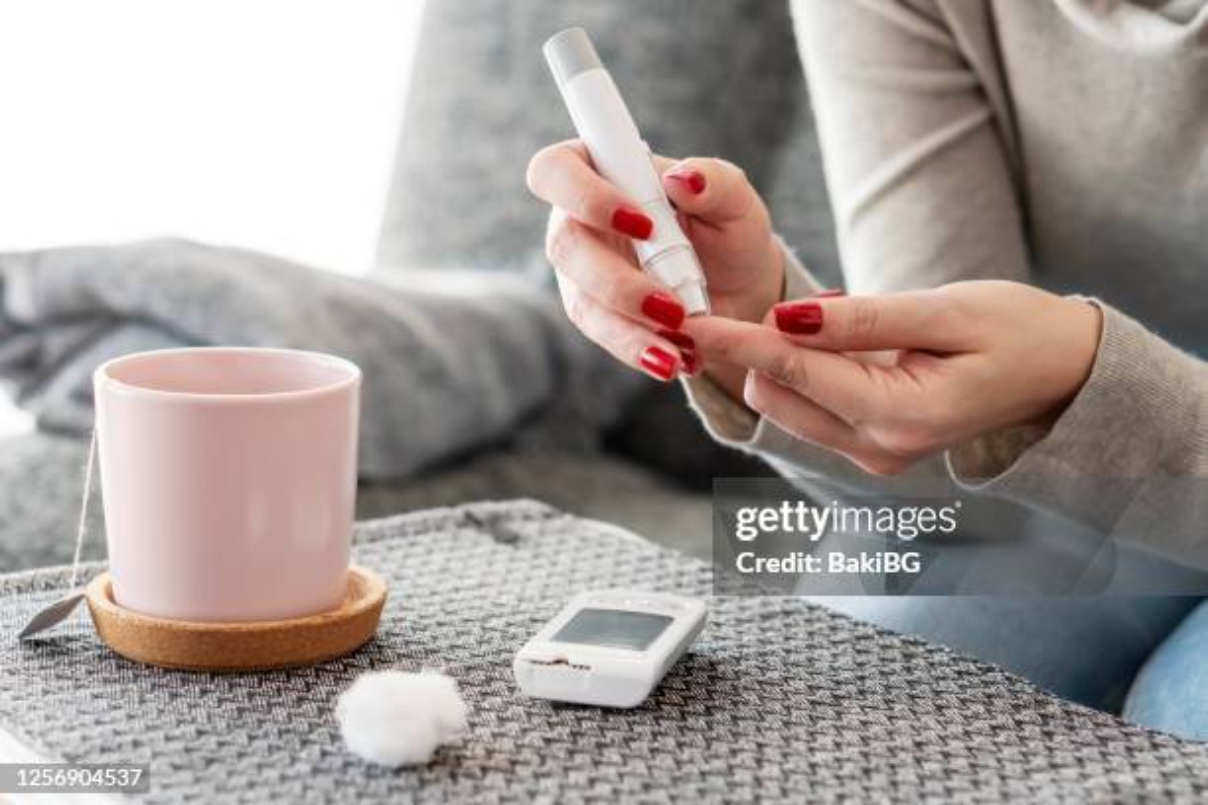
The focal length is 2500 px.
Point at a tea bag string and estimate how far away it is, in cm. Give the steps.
Position in the image: (83, 508)
Endpoints: (72, 588), (95, 429)
Size in pixels = sqrt((95 - 72)^2 + (588 - 429)^2) = 161 px
Physical size ≈ 5.7 cm
Depth = focal length * physical size / size in pixels = 2500 * 5.7 / 161 = 88.5 cm
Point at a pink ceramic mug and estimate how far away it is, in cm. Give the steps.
Position in the image: (227, 480)
Endpoints: (220, 348), (237, 620)
Size in pixels = sqrt((237 - 220)^2 + (620 - 348)^2) = 273 px
Physical size ≈ 8.9 cm
Depth = focal length * physical size / size in pixels = 2500 * 8.9 / 273 = 81.5 cm
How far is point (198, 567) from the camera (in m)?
0.81
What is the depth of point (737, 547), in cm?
91.9
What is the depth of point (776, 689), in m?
0.82
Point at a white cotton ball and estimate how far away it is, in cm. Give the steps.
Position in the image: (401, 715)
Endpoints: (340, 723), (468, 709)
Size in pixels = sqrt((468 - 340)^2 + (723 - 709)^2) = 129 px
Physical size ≈ 3.9 cm
Depth = focal length * physical size / size in pixels = 2500 * 3.9 / 129 = 75.6 cm
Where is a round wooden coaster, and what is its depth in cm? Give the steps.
Position in the image: (239, 638)
Endpoints: (101, 638), (374, 626)
Size in pixels = sqrt((374 - 101)^2 + (638 - 626)^2) = 273 px
Physical size ≈ 8.9 cm
Depth = focal length * physical size / size in pixels = 2500 * 8.9 / 273 = 81.5 cm
